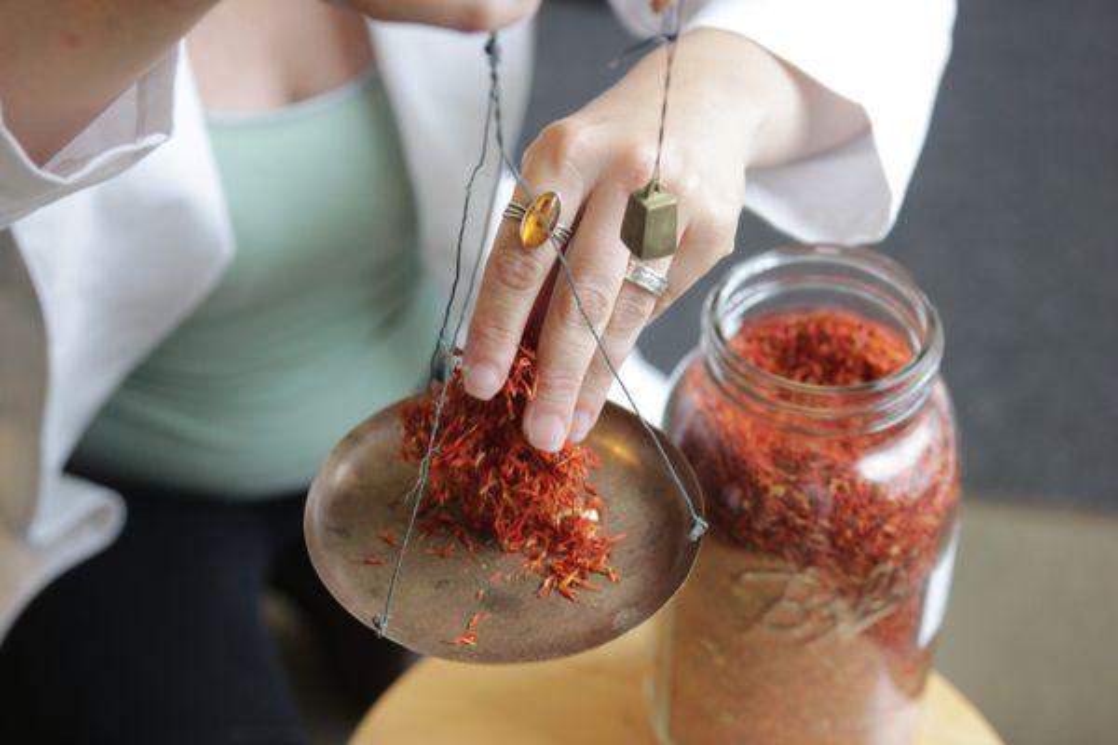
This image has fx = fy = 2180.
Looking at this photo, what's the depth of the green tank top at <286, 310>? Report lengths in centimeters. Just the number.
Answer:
121.8
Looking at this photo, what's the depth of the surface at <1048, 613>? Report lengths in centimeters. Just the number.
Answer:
163.5
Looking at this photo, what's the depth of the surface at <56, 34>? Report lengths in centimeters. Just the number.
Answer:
80.5
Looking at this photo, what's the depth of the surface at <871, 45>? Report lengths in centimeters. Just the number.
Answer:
100.0
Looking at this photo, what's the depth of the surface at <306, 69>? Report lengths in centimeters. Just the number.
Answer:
119.2
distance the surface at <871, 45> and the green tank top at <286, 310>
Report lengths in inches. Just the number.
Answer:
15.2
